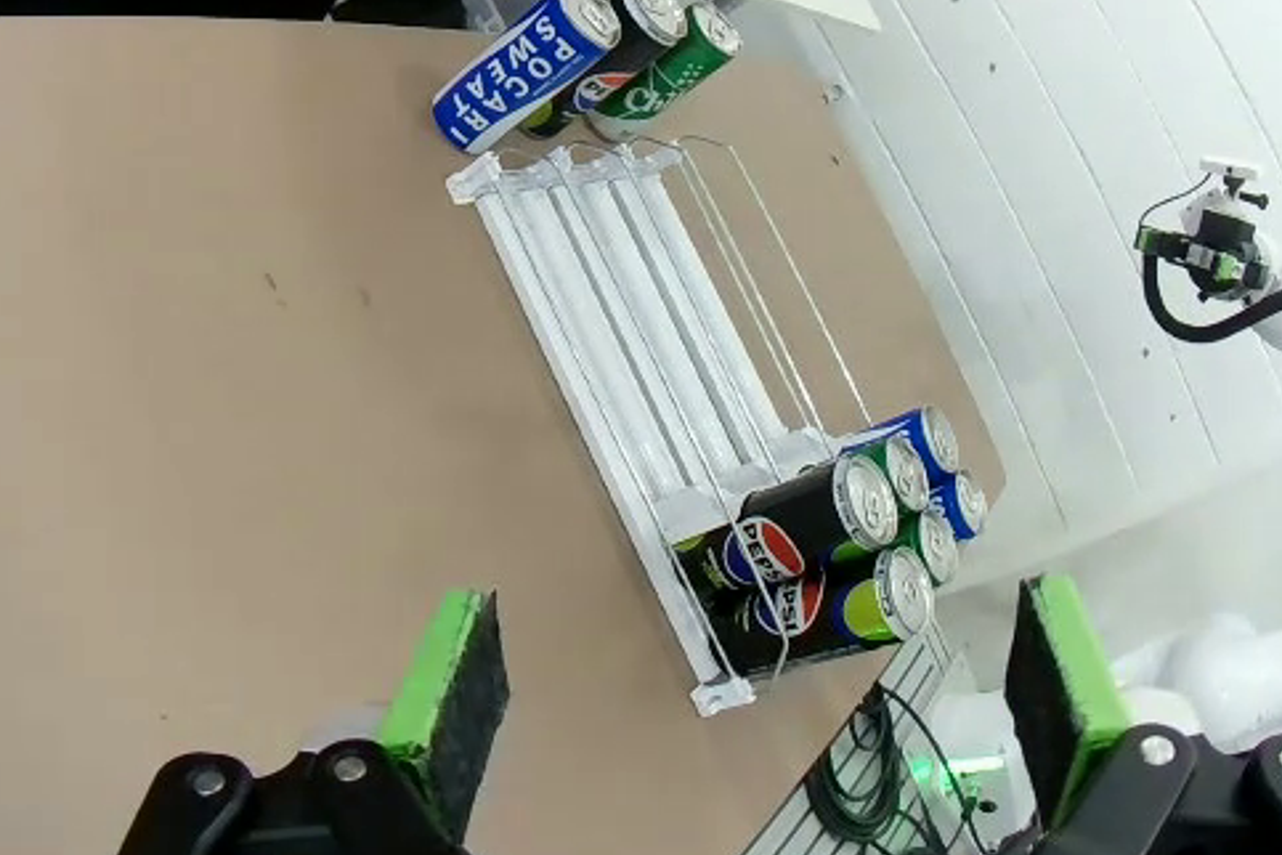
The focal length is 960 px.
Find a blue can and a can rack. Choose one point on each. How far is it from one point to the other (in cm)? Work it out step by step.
Blue can: pixel (571, 27), depth ~ 55.1 cm
Can rack: pixel (654, 367), depth ~ 66.7 cm
Difference in the image plane ~ 21.3 cm
Depth difference = 66.7 - 55.1 = 11.6 cm
Distance = sqrt(difference in the image plane**2 + depth difference**2) = sqrt(21.3**2 + 11.6**2) = 24.3 cm
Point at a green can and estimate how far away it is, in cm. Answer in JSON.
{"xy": [707, 49], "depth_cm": 68.0}
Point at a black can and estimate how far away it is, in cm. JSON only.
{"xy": [866, 606], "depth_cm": 50.8}
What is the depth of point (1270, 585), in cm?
168.2
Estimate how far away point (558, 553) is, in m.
0.541
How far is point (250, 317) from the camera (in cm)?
45.7
